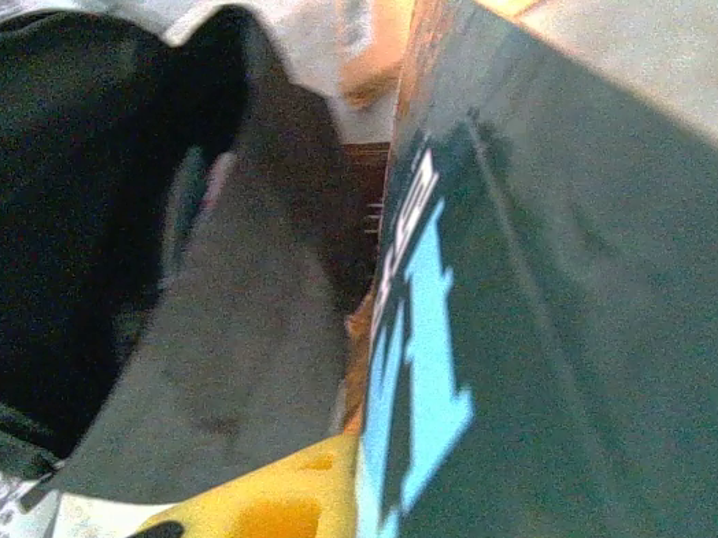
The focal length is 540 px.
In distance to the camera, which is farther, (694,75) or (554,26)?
(554,26)

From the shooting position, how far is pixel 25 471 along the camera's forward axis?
0.966 feet

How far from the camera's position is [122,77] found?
11.44 inches

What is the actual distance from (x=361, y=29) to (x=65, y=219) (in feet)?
0.73

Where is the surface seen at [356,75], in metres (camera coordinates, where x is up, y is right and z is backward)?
(0.130, -0.001, -0.360)

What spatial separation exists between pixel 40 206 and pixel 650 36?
0.32 m

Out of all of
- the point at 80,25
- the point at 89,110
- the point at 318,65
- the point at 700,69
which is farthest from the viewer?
the point at 318,65

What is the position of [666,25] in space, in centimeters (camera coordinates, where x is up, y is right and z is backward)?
(10.6, 13.4, -22.4)

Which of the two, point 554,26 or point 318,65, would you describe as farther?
point 318,65

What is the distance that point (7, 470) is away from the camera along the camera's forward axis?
0.955ft

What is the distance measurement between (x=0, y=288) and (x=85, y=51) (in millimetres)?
129

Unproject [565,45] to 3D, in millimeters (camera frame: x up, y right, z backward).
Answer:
(112, 104, -262)

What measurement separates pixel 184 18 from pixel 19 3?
0.21 m

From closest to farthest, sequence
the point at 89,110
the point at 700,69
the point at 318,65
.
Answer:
1. the point at 700,69
2. the point at 89,110
3. the point at 318,65

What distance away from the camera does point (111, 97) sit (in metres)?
0.29

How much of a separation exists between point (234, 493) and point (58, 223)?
0.948ft

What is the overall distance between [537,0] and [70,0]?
724 millimetres

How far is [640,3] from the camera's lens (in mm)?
235

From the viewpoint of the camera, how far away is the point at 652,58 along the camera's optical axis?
22.6cm

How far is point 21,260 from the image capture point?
0.29m

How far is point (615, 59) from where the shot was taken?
0.785ft

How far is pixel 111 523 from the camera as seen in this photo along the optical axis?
0.55 m

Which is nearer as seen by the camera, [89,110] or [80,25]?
[80,25]
